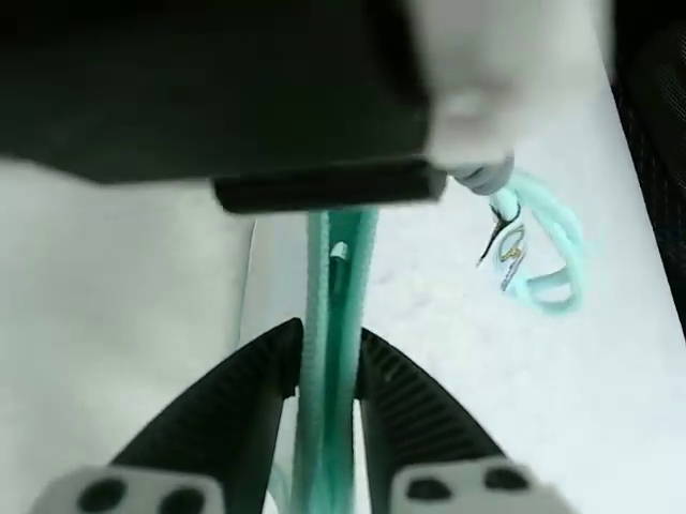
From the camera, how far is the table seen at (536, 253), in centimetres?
Approx. 38.9 cm.
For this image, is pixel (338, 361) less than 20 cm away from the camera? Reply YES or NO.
YES.
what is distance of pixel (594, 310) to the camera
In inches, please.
Approx. 16.1 in.
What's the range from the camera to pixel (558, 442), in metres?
Approx. 0.392 m.
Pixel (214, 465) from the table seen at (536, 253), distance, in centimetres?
Approx. 35.6 cm.
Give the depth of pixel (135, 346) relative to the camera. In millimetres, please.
Approx. 279 mm.
